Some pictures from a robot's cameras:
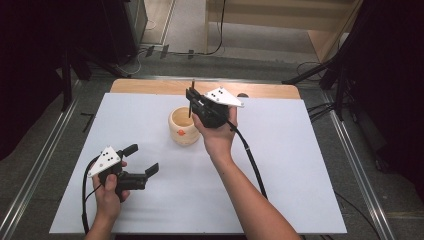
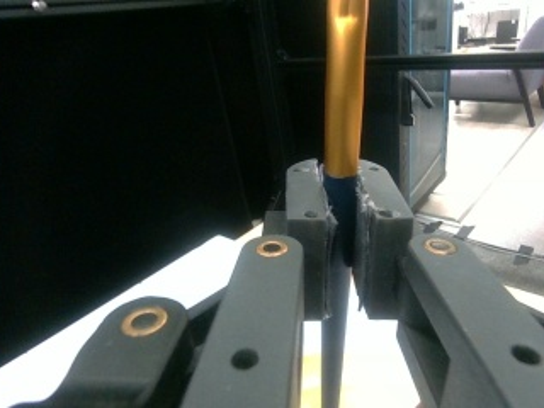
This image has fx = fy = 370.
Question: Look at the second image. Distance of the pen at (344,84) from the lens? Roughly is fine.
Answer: 0.09 m

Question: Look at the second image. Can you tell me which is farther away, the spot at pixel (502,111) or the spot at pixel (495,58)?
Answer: the spot at pixel (502,111)

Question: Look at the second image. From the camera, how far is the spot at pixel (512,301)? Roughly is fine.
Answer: 0.06 m

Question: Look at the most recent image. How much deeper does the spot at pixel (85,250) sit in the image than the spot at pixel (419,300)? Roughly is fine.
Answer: 1.03 m

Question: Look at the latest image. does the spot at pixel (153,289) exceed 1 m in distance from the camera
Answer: no

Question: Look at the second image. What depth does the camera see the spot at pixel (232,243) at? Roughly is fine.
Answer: 0.51 m

